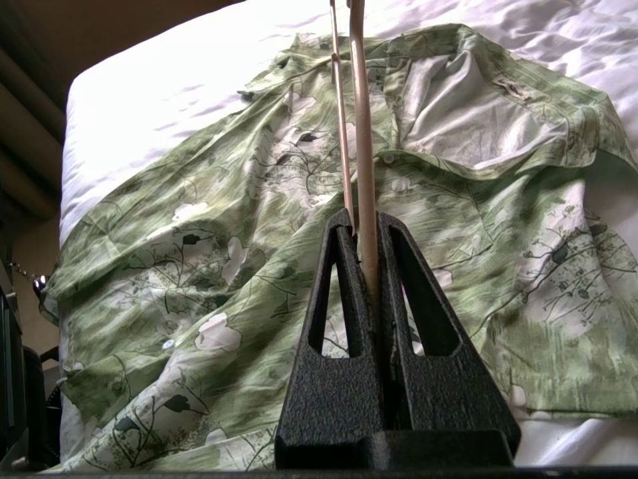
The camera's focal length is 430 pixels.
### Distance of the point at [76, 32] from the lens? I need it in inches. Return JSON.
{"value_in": 52.3}

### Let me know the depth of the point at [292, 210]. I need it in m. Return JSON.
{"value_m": 0.486}

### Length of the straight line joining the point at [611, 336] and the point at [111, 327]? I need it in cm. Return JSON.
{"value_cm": 45.5}

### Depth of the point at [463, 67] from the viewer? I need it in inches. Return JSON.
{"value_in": 20.6}

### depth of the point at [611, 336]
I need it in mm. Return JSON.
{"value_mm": 317}

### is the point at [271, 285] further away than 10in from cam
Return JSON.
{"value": true}

